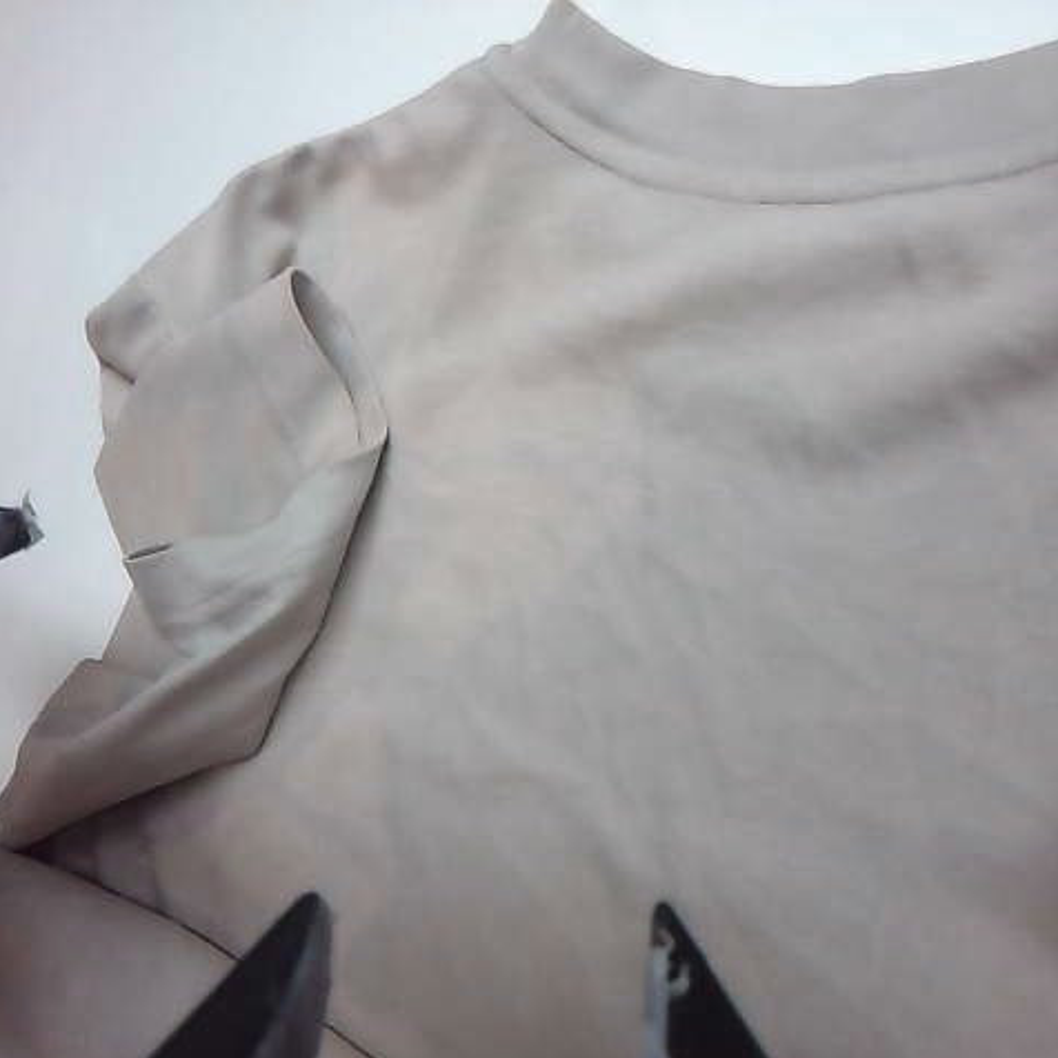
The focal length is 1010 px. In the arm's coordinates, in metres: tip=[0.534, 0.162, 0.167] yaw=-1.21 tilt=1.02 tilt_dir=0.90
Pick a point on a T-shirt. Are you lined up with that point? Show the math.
T-shirt: pixel (710, 494)
Going straight down, the gripper lands at: (948, 876)
Offset right in the picture ≈ -0.044 m
Offset up in the picture ≈ 0.078 m
Picture right, in the arm's axes = (cos(yaw), sin(yaw)) = (cos(-1.21), sin(-1.21)) = (0.353, -0.936)
Picture up, in the arm's axes = (-sin(yaw), cos(yaw)) = (0.936, 0.353)
Move = offset right · picture right + offset up · picture up = -0.044 · (0.353, -0.936) + 0.078 · (0.936, 0.353) = (0.057, 0.069) m
Goal = tip + move = (0.534, 0.162) + (0.057, 0.069) = (0.591, 0.231) m
Length of the move = √(0.057² + 0.069²) = 0.089 m
Lined up (within 0.02 m)? 0.089 ≥ 0.02, so no
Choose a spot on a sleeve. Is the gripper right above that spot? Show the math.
Sleeve: pixel (241, 405)
Going straight down, the gripper lands at: (948, 876)
Offset right in the picture ≈ -0.190 m
Offset up in the picture ≈ 0.125 m
Picture right, in the arm's axes = (cos(yaw), sin(yaw)) = (cos(-1.21), sin(-1.21)) = (0.353, -0.936)
Picture up, in the arm's axes = (-sin(yaw), cos(yaw)) = (0.936, 0.353)
Move = offset right · picture right + offset up · picture up = -0.190 · (0.353, -0.936) + 0.125 · (0.936, 0.353) = (0.050, 0.222) m
Goal = tip + move = (0.534, 0.162) + (0.050, 0.222) = (0.584, 0.384) m
Length of the move = √(0.050² + 0.222²) = 0.228 m
Lined up (within 0.02 m)? 0.228 ≥ 0.02, so no
